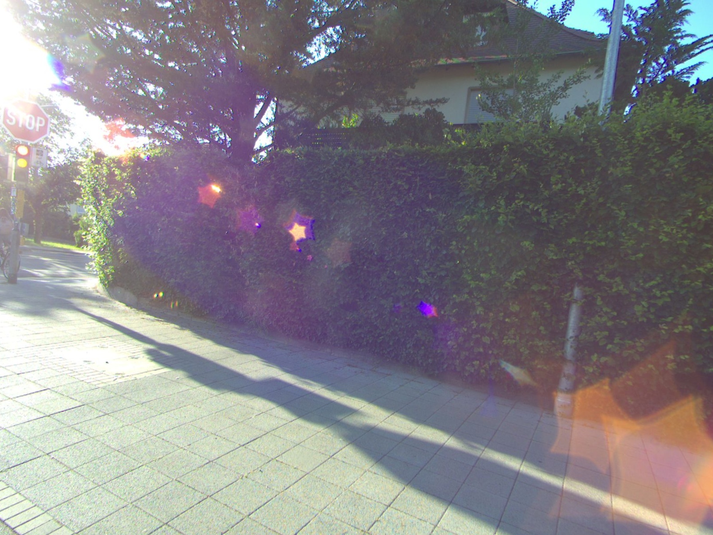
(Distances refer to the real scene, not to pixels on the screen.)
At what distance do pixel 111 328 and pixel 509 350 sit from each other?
564 cm

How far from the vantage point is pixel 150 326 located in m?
6.91

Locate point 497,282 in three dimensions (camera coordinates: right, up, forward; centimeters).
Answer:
(163, -17, 513)

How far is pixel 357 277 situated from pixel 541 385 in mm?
2592

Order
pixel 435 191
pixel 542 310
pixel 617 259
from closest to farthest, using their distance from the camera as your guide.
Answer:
pixel 617 259, pixel 542 310, pixel 435 191

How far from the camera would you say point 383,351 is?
5.96 metres

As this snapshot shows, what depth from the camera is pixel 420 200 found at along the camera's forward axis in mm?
5549

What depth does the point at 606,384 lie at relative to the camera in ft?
15.2

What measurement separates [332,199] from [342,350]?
6.84 ft

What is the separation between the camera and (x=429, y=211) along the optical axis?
537 cm

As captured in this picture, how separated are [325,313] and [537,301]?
9.43 ft

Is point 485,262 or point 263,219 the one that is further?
point 263,219

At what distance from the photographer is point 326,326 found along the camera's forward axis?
6.43 m

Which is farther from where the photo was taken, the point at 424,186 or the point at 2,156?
the point at 2,156

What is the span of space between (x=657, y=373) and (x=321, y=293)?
4.04 meters

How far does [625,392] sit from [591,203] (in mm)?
1924

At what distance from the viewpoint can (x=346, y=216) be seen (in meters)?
6.03

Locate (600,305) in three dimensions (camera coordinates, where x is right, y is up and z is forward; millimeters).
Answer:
(2510, -382, 4616)

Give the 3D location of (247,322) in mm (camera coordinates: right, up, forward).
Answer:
(-1791, -867, 7125)

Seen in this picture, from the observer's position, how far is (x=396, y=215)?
5.72m

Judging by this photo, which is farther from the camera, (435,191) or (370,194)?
(370,194)

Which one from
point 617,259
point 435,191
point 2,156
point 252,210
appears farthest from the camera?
point 2,156

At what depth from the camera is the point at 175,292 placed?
7.87 meters
